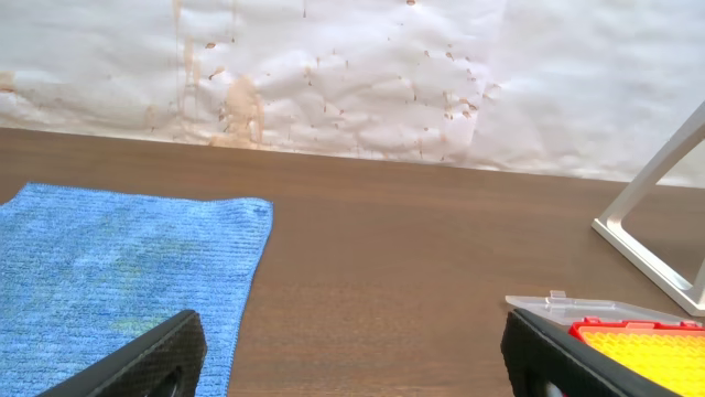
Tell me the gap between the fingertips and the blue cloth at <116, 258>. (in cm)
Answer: roughly 32.7 cm
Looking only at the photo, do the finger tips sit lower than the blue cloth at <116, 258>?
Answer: yes
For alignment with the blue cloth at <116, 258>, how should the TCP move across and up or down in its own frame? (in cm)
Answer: 23.2 cm left / 12.8 cm down
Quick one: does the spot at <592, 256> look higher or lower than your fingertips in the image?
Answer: higher
